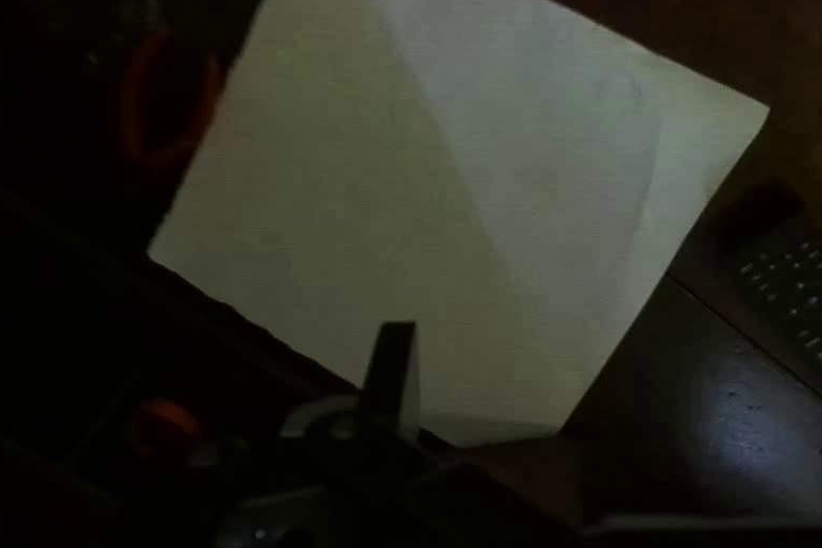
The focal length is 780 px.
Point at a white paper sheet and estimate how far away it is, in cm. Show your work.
Location: (464, 162)
Opposite edges: (227, 83), (649, 294)
Span in pixels = √((649 - 227)² + (294 - 83)²) = 472 px
True span ≈ 26.8 cm
Distance = focal length · true span / span in pixels = 780 · 26.8 / 472 = 44.3 cm
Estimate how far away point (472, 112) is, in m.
0.42
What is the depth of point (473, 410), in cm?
52.4
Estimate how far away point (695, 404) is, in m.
0.50
